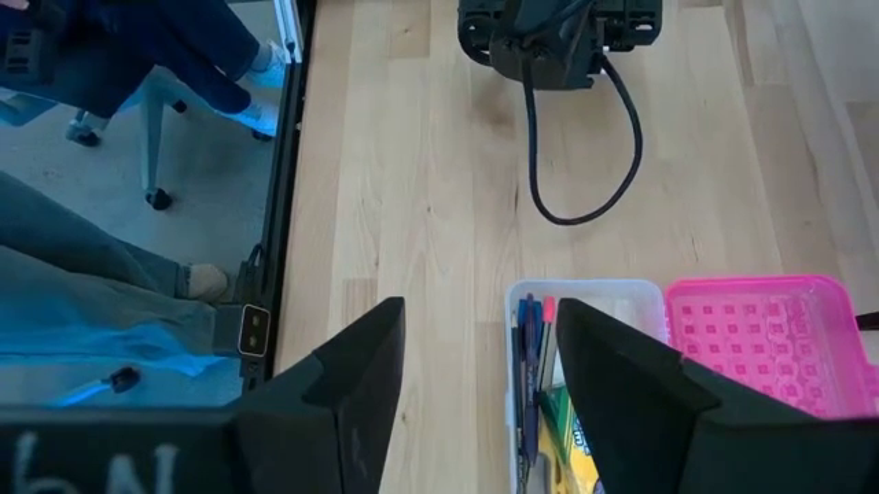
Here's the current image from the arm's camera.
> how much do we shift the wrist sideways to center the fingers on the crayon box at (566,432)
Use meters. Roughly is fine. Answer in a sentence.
The lateral move that lines the hand up with the crayon box at (566,432) is 0.09 m to the right.
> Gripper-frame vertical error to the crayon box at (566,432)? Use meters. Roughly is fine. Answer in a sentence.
In the wrist camera image, the vertical offset of the crayon box at (566,432) from the gripper's pointing line is 0.20 m down.
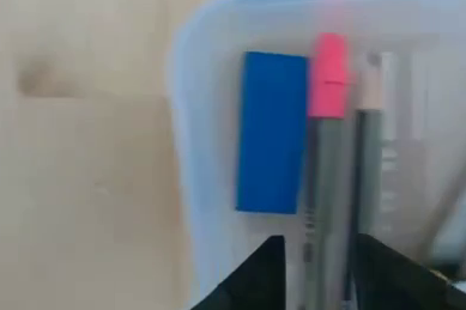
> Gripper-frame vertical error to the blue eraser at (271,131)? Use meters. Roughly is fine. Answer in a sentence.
In the wrist camera image, the vertical offset of the blue eraser at (271,131) from the gripper's pointing line is 0.03 m up.
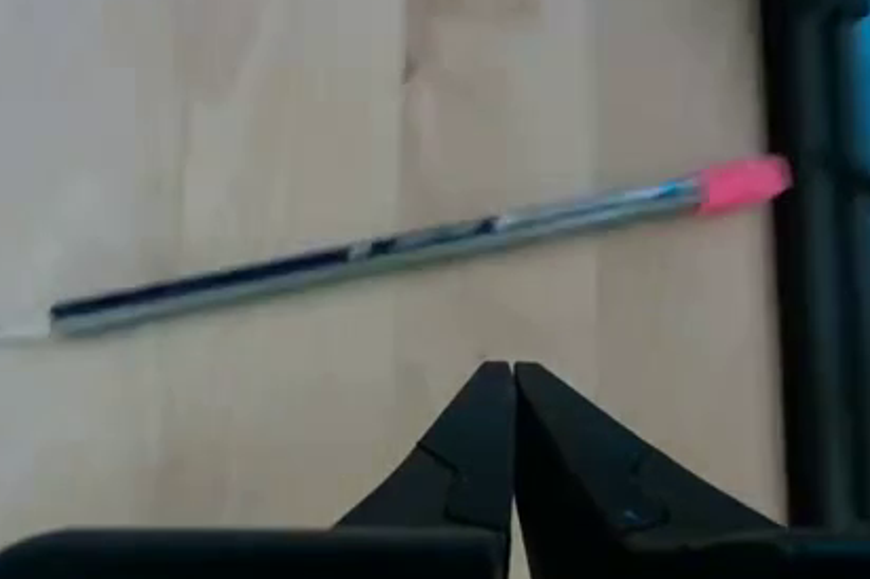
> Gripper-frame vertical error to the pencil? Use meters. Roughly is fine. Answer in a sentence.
In the wrist camera image, the vertical offset of the pencil from the gripper's pointing line is 0.01 m up.
